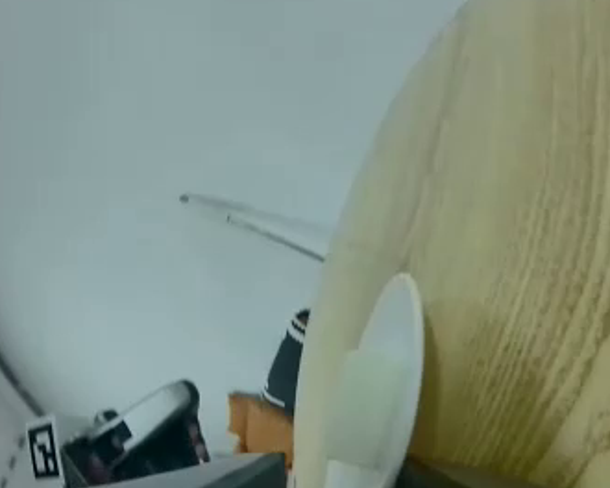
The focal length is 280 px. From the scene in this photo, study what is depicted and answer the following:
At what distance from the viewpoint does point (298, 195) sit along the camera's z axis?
0.899m

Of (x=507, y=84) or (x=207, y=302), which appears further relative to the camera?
(x=207, y=302)

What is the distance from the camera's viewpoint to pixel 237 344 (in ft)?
4.019

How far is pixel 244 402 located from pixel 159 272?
84.1 centimetres

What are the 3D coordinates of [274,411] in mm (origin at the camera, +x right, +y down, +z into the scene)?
(-185, 871, 1305)

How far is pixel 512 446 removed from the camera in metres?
0.059

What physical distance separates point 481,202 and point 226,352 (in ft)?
4.355

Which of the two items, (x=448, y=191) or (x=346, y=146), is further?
(x=346, y=146)

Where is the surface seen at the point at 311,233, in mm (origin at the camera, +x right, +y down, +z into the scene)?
(21, -35, 956)

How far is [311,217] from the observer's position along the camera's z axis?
36.64 inches

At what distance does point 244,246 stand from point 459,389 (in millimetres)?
941

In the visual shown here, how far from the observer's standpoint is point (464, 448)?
0.253ft

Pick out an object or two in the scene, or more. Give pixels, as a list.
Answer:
- plate (372,407)

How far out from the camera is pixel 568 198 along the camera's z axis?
3.09 inches

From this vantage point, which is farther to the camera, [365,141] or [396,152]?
[365,141]

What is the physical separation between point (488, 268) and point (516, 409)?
0.063m

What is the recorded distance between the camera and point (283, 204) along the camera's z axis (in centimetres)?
91.6

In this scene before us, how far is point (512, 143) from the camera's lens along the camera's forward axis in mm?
121
